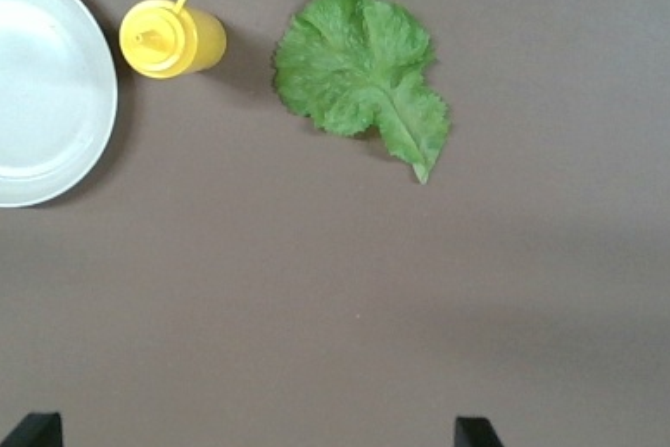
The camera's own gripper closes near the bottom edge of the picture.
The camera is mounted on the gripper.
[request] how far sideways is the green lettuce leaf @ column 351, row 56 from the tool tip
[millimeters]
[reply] 48 millimeters right, more or less.
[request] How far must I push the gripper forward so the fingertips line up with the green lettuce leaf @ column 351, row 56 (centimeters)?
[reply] 37.3 centimeters from the fingertips.
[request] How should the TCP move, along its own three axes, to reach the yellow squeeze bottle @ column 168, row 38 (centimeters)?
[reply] Go 6.9 centimeters left, 12.0 centimeters up and 24.2 centimeters forward.
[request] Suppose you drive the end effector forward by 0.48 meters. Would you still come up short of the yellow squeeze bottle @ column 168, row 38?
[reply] no
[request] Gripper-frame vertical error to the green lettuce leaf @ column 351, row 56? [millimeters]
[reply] The up/down move of the end effector in its own frame that lines it up with the green lettuce leaf @ column 351, row 56 is 121 millimeters up.
